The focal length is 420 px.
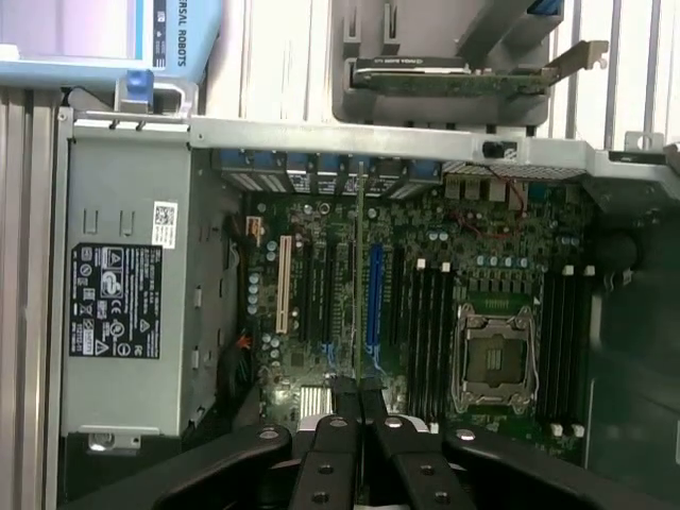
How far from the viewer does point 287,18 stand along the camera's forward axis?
0.394m

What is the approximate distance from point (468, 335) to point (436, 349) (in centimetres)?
3.2

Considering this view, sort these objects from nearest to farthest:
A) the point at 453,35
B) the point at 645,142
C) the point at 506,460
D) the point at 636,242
1. the point at 506,460
2. the point at 645,142
3. the point at 636,242
4. the point at 453,35

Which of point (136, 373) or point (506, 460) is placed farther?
point (136, 373)

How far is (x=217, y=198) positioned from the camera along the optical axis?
290mm

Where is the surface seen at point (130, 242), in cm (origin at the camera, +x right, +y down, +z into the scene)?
(-11.6, -1.0, 23.1)

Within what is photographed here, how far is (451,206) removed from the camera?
385 millimetres

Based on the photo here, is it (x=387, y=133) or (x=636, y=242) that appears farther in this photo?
(x=636, y=242)

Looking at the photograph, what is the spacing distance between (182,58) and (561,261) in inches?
15.25

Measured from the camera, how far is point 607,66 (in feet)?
1.343

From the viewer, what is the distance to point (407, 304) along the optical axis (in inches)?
15.21

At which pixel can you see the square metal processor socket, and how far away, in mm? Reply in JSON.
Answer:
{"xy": [490, 357], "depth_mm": 387}

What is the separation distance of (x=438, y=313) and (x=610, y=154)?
0.190 meters

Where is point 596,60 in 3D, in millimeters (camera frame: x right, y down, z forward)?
(175, -136, 282)

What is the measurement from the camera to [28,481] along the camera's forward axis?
0.384 m

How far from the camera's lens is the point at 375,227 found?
384 millimetres

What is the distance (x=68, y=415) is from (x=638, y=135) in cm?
37.4

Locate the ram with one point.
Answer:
[359,275]

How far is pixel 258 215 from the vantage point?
14.96 inches
